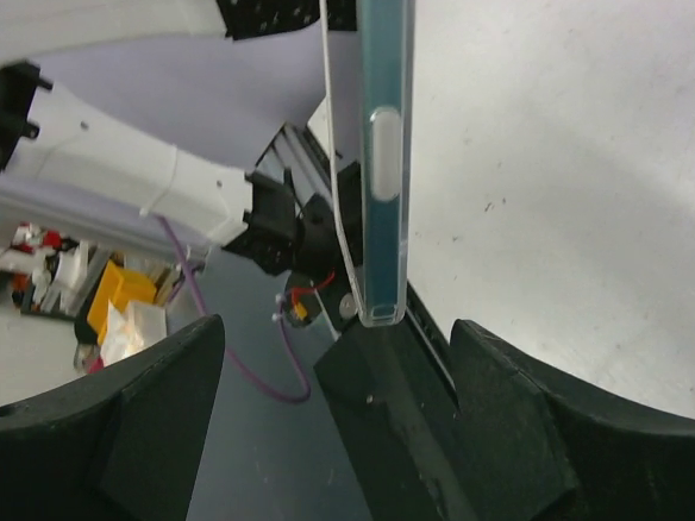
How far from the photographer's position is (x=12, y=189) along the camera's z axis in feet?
2.151

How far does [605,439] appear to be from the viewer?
62mm

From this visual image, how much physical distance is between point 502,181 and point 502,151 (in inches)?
1.23

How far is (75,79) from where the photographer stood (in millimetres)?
606

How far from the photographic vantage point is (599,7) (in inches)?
16.12

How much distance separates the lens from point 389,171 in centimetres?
9.8

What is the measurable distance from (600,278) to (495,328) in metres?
0.092

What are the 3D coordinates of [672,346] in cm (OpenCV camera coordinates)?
(21.1, 5.6, 30.0)

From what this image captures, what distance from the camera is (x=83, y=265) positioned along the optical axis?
4.375 ft

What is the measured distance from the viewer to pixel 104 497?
7.4 centimetres

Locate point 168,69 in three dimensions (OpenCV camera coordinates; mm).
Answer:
(-246, -263, 643)

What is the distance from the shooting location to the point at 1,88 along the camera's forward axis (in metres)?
0.330

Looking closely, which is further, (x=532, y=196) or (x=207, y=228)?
(x=207, y=228)

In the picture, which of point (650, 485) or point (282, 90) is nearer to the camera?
point (650, 485)

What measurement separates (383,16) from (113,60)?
648mm

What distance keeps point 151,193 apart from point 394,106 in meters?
0.364

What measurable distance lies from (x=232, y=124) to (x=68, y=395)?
2.312ft

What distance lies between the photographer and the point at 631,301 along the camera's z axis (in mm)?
326

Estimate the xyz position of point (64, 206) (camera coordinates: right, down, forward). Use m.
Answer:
(-0.430, -0.082, 0.706)

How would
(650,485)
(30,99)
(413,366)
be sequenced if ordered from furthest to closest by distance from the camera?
(413,366)
(30,99)
(650,485)

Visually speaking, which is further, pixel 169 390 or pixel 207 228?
pixel 207 228

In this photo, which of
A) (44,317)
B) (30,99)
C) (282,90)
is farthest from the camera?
(44,317)

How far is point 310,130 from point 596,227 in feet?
1.529
